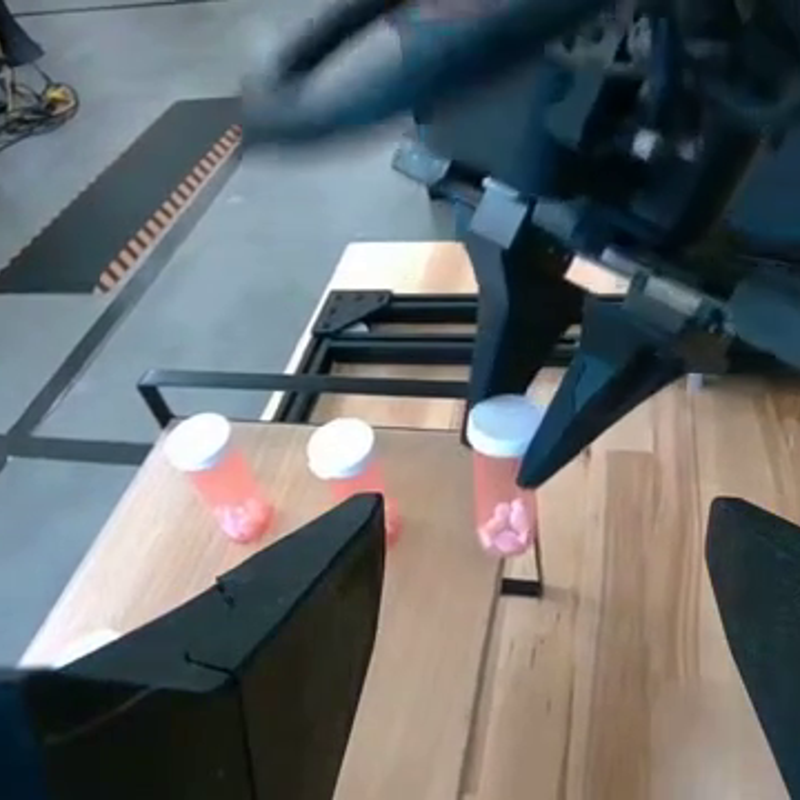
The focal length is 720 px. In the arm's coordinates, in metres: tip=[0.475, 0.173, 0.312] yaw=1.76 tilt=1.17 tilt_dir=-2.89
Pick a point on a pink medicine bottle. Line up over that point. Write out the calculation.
Pink medicine bottle: at (503, 421)
Spot straight below the gripper: below the picture
Offset right in the picture ≈ -0.020 m
Offset up in the picture ≈ 0.114 m
Picture right, in the arm's axes = (cos(yaw), sin(yaw)) = (cos(1.76), sin(1.76)) = (-0.188, 0.982)
Picture up, in the arm's axes = (-sin(yaw), cos(yaw)) = (-0.982, -0.188)
Move = offset right * picture right + offset up * picture up = -0.020 * (-0.188, 0.982) + 0.114 * (-0.982, -0.188) = (-0.108, -0.041) m
Goal = tip + move = (0.475, 0.173) + (-0.108, -0.041) = (0.367, 0.132) m
Length of the move = sqrt((-0.108)^2 + (-0.041)^2) = 0.116 m
Lined up before moving (within 0.02 m)? 0.116 >= 0.02, so no
